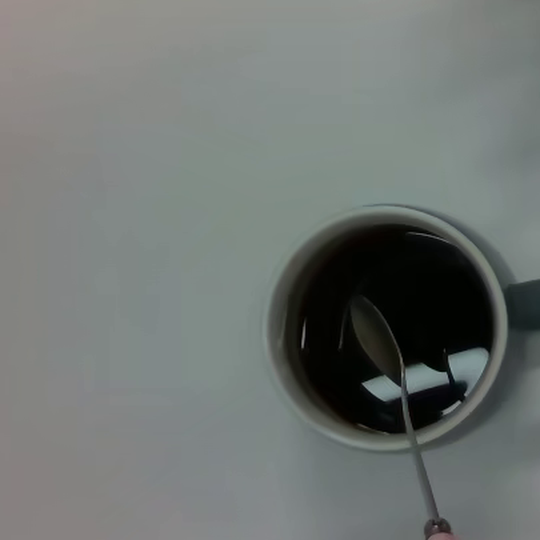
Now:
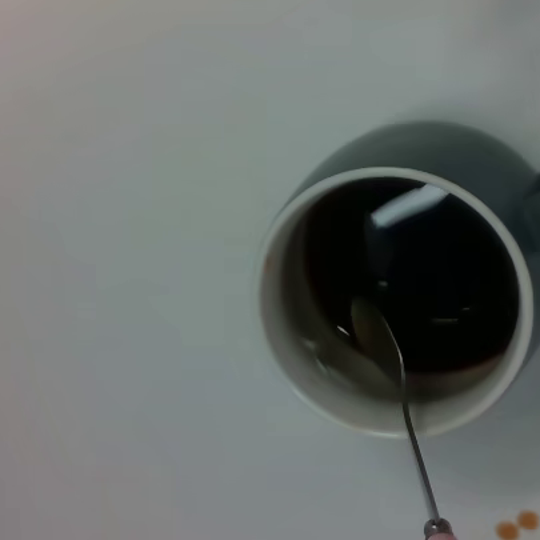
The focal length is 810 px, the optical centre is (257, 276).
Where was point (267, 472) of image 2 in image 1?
[188, 493]
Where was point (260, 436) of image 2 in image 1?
[195, 456]
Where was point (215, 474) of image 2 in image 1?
[138, 480]
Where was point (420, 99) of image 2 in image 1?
[440, 207]
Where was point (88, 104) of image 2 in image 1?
[162, 120]
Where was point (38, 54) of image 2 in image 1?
[137, 66]
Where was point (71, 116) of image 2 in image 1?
[143, 124]
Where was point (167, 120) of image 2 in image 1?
[224, 154]
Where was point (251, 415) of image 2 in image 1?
[194, 433]
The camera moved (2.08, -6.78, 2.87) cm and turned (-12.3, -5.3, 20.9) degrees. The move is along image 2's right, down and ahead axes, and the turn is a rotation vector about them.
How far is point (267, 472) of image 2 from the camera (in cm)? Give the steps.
Same point in image 1: (188, 493)
Lens distortion: small
With the camera's turn undone = (188, 493) rotated by (12.3, 5.3, -20.9) degrees = (311, 314)
Shift in y = 314 - 472 = -158 px
Pixels from centre = 314 - 276 = 38 px
Depth = (focal length * move down - pixels from centre * move ahead) / shift = (810 * (-6.78) - 38 * 2.87) / (-158) = (-5491.8 - 109.06) / (-158) = -5600.86 / (-158) = 35.4 cm
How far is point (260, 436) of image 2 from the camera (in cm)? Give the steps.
Same point in image 1: (195, 456)
Lens distortion: small
With the camera's turn undone = (195, 456) rotated by (12.3, 5.3, -20.9) degrees = (305, 279)
Shift in y = 279 - 436 = -157 px
Pixels from centre = 279 - 276 = 3 px
Depth = (focal length * move down - pixels from centre * move ahead) / shift = (810 * (-6.78) - 3 * 2.87) / (-157) = (-5491.8 - 8.61) / (-157) = -5500.41 / (-157) = 35.0 cm
